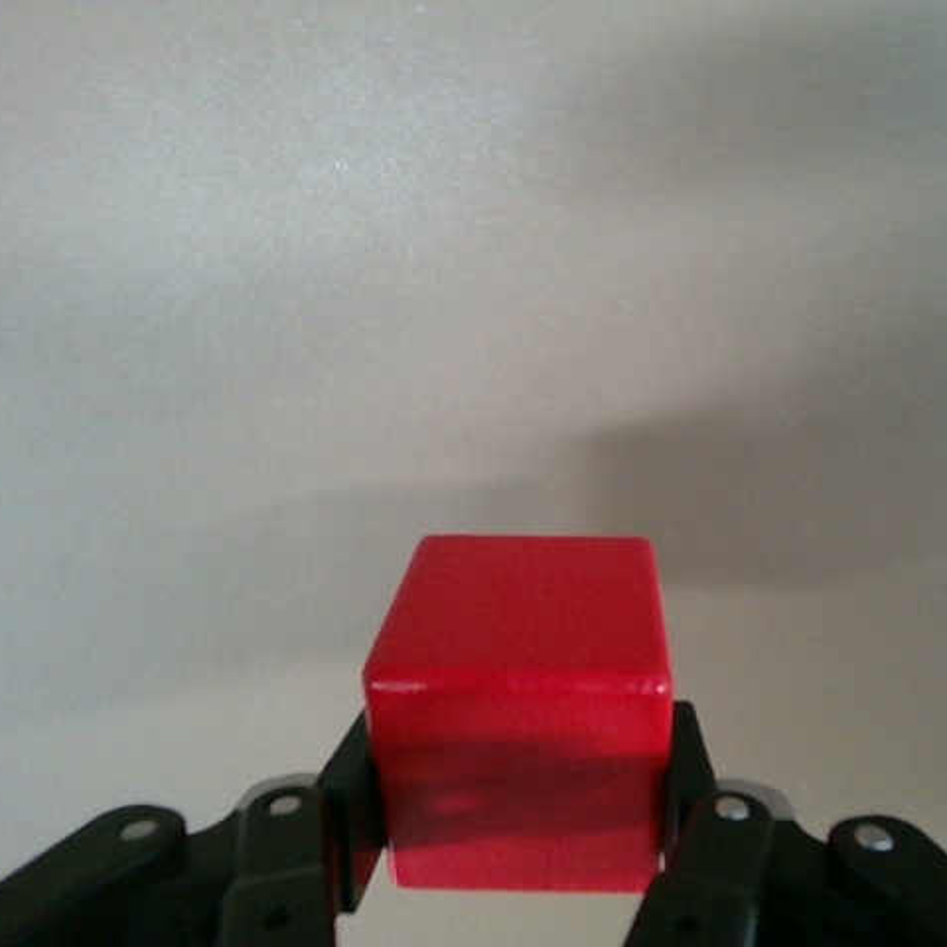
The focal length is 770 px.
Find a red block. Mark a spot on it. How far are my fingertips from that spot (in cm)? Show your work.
Where the fingertips would meet: at (528, 771), depth ≈ 16.4 cm
Red block: at (519, 665), depth ≈ 12.0 cm
Ahead = object depth - fingertip depth = 12.0 - 16.4 = -4.4 cm
Right of the fingertips ≈ 0.2 cm
Down from the fingertips ≈ -3.3 cm
Total distance = √(ahead² + right² + down²) = √((-4.4)² + 0.2² + (-3.3)²) = 5.5 cm
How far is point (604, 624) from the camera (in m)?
0.130
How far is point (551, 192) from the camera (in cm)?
19.4
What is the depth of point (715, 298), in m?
0.201
